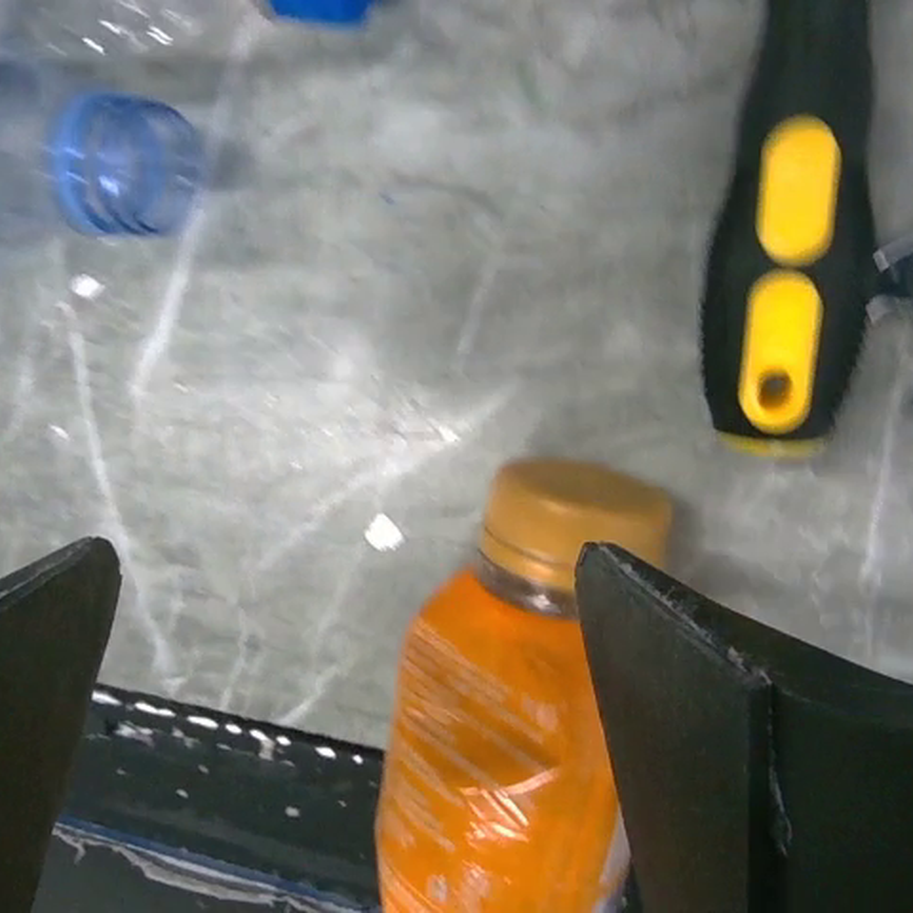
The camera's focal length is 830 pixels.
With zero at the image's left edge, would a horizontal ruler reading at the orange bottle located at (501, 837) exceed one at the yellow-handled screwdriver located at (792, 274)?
no

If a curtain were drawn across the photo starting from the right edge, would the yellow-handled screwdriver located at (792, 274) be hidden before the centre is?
yes

